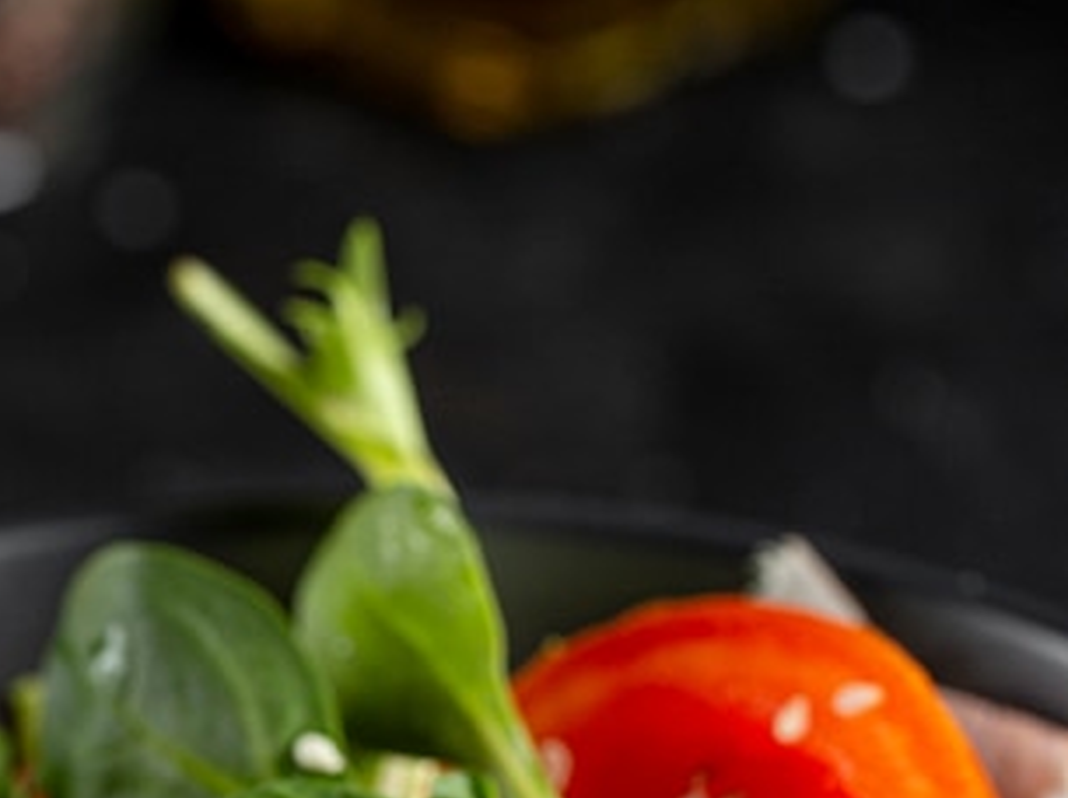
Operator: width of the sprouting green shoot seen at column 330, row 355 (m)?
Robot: about 0.018m
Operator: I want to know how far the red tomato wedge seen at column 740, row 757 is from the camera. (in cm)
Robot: about 50.8cm
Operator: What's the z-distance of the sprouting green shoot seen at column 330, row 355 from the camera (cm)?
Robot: about 55.7cm
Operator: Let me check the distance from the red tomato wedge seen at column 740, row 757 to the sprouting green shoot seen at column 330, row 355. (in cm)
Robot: about 7.6cm
